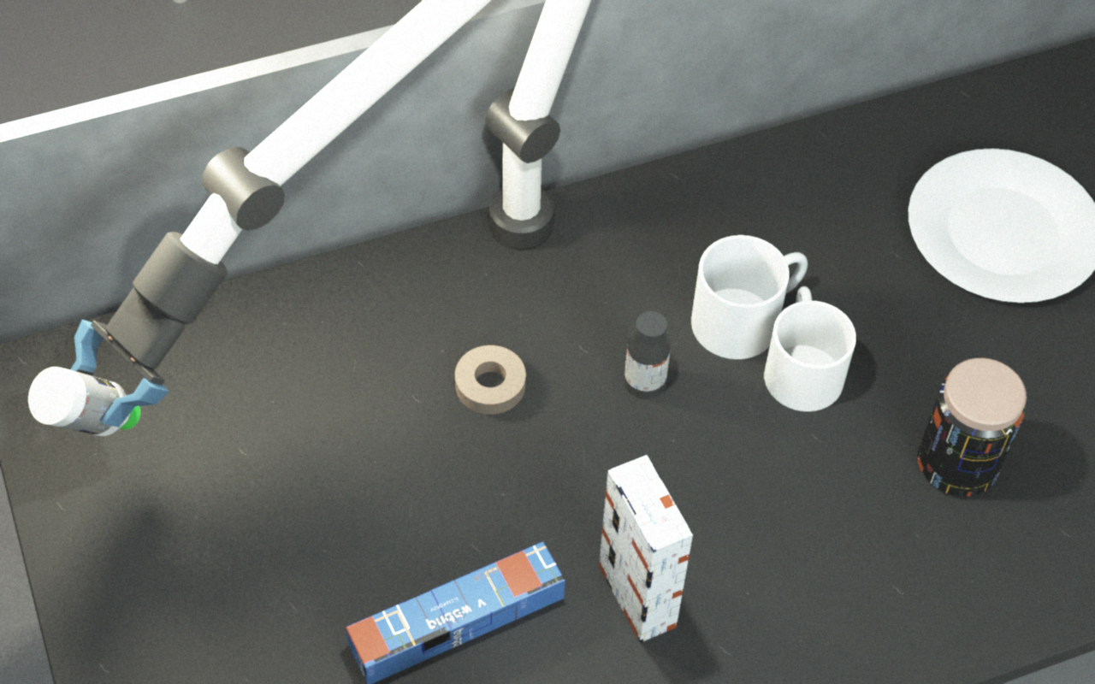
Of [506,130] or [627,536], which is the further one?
[506,130]

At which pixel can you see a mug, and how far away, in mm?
[742,283], 1934 mm

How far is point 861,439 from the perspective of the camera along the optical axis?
1.846 metres

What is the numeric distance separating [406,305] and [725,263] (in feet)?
1.091

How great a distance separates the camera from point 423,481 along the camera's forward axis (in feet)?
5.930

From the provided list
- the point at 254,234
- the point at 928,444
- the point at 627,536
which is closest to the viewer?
the point at 627,536

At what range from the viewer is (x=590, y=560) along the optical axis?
1.762 m

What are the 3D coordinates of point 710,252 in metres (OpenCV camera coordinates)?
(0.164, -0.090, 1.869)

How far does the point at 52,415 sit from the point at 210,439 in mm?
214

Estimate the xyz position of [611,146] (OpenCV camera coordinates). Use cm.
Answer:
(7.0, -21.4, 202.6)

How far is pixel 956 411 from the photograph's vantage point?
1.713 m

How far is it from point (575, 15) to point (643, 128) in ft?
0.959

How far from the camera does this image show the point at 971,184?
202.9cm

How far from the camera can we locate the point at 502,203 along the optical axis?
196.3 cm

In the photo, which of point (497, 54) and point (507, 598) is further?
point (497, 54)

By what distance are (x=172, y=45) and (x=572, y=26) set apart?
1.409m

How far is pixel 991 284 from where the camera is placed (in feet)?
6.382

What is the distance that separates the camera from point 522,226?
1.946 meters

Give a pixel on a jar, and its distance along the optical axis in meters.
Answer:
[972, 427], 1.713 meters
